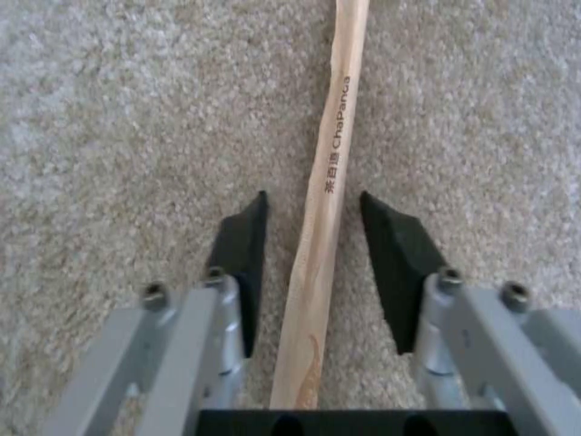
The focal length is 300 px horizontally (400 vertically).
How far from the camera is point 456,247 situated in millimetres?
139

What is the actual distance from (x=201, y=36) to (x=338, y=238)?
3.76 inches

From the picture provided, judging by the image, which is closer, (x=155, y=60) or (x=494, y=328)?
(x=494, y=328)

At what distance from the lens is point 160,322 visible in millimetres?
78

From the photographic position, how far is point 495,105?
14.5cm

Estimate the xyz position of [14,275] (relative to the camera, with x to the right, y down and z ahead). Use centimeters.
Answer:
(-11.5, 1.8, 12.1)

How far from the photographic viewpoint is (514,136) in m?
0.145

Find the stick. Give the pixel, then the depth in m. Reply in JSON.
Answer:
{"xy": [330, 157], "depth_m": 0.128}

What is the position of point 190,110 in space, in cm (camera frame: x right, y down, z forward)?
(-4.6, -3.7, 13.4)

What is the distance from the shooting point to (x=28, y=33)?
0.419 feet

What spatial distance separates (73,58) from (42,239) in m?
0.061

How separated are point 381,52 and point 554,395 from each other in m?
0.123

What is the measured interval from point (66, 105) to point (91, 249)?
4.9 centimetres

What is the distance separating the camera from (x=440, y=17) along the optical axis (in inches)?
5.72

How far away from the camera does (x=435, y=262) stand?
8.7 centimetres

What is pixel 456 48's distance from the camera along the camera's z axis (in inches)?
5.69
